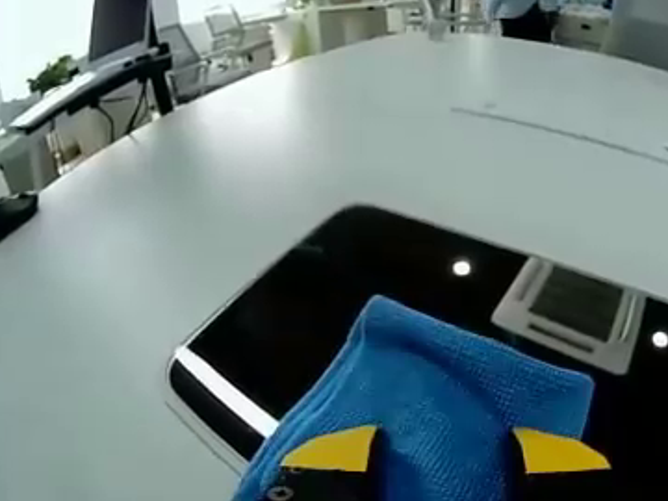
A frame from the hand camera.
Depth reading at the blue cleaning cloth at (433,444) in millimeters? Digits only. 105
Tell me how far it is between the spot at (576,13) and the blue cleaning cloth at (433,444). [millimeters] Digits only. 2670
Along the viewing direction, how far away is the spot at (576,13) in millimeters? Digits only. 1759
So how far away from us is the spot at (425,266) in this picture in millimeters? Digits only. 199
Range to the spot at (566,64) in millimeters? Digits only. 566
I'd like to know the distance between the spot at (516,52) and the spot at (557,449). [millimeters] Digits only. 782
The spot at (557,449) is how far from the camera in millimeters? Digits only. 82
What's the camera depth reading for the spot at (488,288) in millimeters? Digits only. 178
